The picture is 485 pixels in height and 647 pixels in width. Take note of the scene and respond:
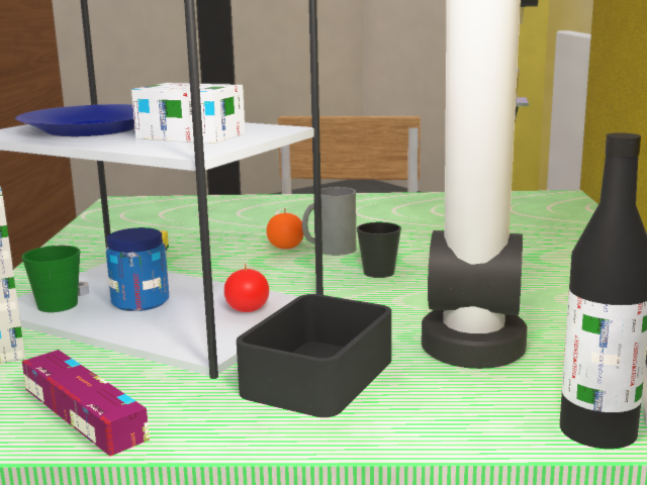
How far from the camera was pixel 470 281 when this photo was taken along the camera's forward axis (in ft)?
3.125

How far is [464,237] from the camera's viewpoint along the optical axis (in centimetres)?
94.3

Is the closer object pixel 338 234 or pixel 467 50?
pixel 467 50

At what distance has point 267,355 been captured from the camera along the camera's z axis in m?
0.875

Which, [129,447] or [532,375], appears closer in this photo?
[129,447]

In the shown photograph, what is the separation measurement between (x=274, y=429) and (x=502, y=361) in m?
0.297

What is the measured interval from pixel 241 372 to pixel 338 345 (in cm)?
17.2

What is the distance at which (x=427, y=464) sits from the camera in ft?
2.548

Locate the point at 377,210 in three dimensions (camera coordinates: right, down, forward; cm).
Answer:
(11.2, -6.6, 168.3)

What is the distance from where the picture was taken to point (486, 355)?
960 millimetres

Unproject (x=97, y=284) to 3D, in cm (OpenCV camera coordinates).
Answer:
(-34.7, 6.4, 125.0)

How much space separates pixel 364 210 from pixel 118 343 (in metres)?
0.761

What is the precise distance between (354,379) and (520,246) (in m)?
0.252

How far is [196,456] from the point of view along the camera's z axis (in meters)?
0.797

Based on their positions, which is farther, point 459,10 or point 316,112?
point 316,112

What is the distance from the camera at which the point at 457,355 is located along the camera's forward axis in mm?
968

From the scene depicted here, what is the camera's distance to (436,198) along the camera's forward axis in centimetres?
177.2
